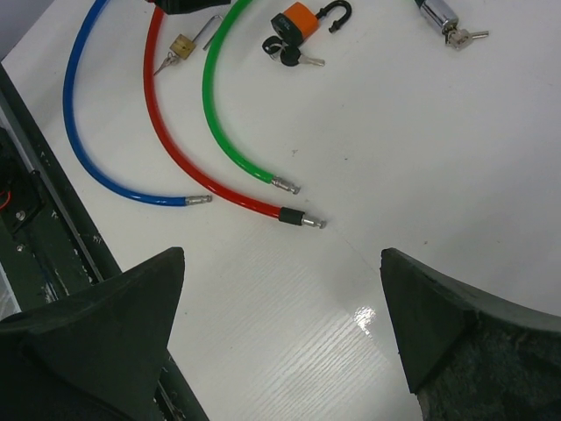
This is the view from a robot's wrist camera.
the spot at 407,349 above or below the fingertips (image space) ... below
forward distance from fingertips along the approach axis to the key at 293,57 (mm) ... 325
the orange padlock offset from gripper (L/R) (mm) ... right 13
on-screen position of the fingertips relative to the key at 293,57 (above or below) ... below
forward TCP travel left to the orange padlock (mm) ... 350
